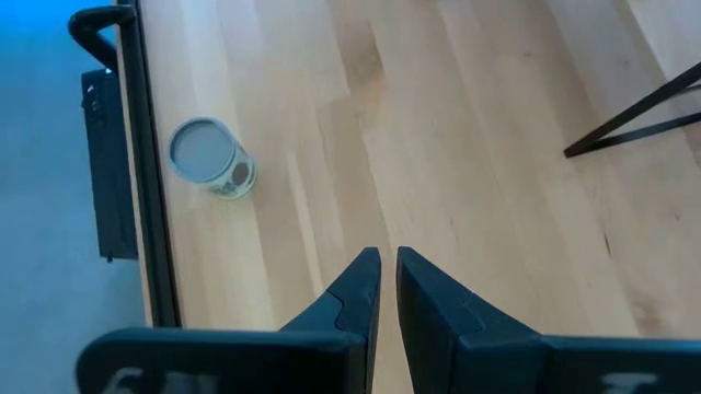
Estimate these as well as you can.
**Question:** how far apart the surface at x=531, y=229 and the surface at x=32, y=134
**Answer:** 69.9 in

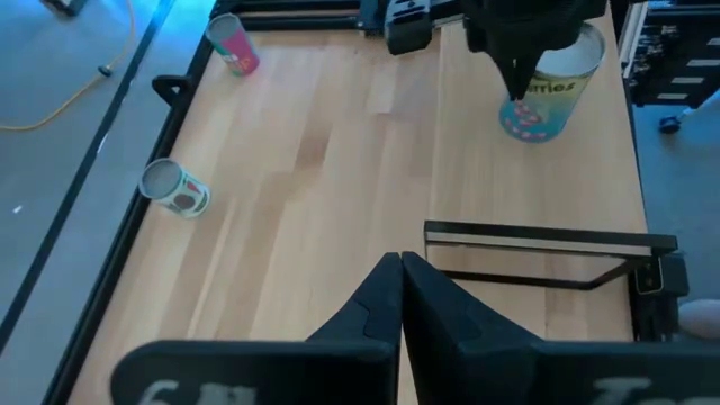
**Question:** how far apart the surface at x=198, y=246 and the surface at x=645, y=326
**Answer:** 24.0 in

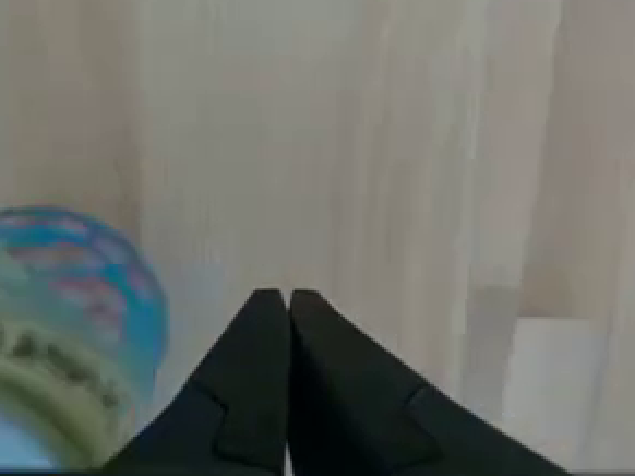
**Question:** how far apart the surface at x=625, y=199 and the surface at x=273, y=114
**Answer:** 9.5 in

